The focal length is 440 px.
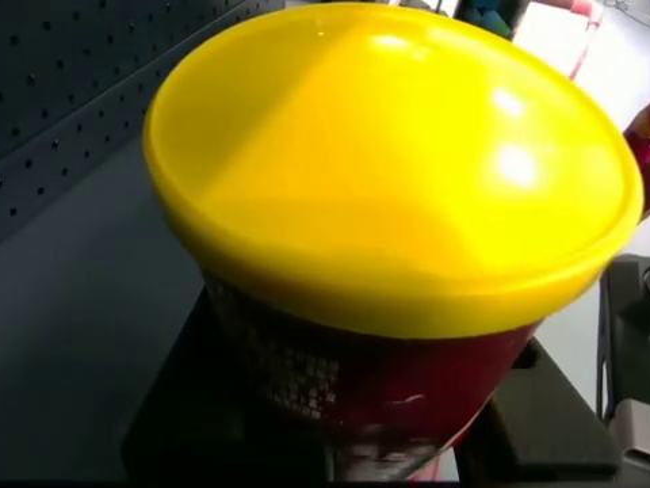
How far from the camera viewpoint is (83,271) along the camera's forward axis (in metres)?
0.292

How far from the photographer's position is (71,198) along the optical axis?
1.100 feet

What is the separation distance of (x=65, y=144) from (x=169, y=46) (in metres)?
0.153

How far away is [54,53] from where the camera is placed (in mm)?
308

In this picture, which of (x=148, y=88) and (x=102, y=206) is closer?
(x=102, y=206)

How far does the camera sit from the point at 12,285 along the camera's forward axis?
10.88 inches

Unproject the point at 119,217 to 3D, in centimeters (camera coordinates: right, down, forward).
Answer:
(-15.5, -2.0, 33.0)

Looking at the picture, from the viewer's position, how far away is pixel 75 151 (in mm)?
351

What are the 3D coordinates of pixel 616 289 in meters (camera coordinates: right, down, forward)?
(0.331, 0.052, 0.509)

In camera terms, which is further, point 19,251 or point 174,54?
point 174,54

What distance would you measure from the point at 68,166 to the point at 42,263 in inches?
3.80

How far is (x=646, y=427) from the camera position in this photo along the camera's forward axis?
387 millimetres

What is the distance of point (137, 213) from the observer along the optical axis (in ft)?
1.103

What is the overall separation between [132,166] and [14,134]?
9.0cm

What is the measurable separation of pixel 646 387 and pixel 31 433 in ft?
1.654

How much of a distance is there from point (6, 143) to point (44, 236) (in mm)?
68

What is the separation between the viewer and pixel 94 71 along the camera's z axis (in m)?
0.348

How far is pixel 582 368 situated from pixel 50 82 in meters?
0.552

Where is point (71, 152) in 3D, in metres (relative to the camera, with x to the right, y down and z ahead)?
(-0.204, -0.073, 0.347)

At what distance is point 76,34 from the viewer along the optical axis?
32.1 centimetres

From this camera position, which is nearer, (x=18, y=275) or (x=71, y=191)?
(x=18, y=275)

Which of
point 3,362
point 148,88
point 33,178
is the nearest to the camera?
point 3,362

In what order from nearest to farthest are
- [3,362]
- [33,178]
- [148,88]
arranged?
[3,362]
[33,178]
[148,88]
